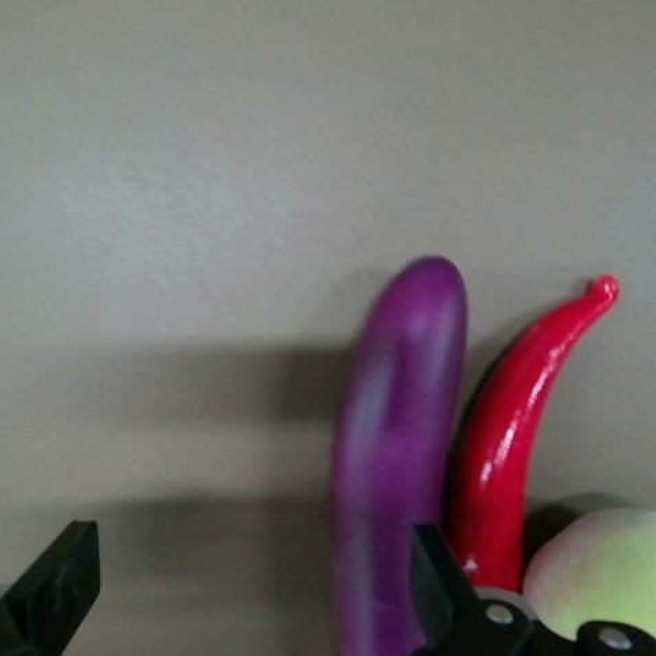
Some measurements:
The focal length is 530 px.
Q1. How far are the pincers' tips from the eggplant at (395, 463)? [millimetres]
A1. 51 mm

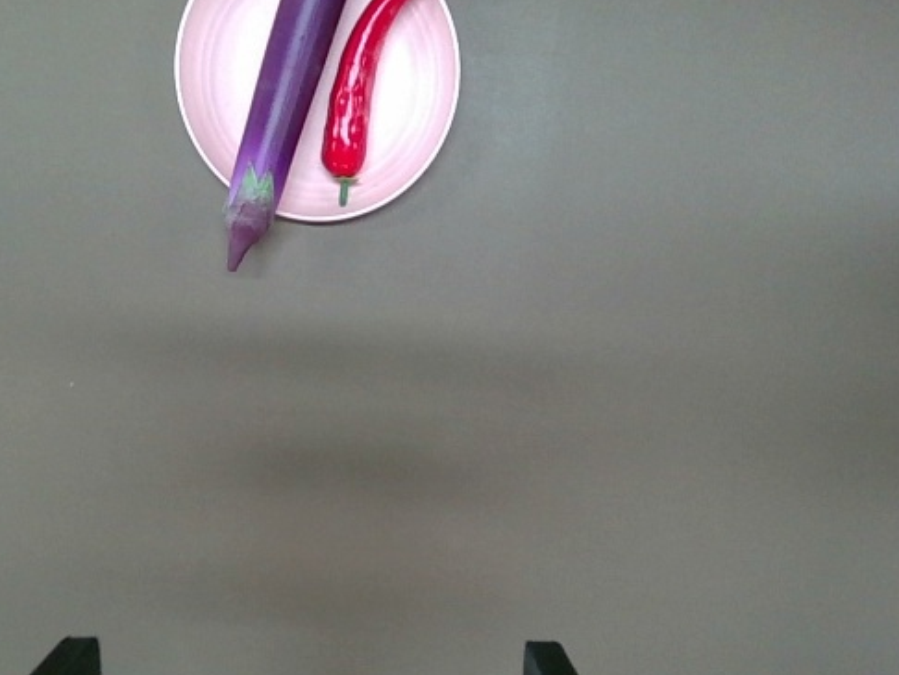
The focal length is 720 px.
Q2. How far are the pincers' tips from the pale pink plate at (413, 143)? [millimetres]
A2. 425 mm

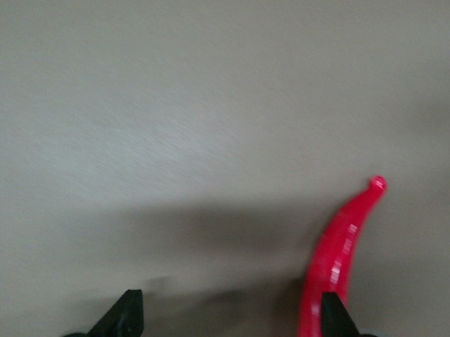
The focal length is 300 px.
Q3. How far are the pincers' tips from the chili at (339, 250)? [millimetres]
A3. 67 mm

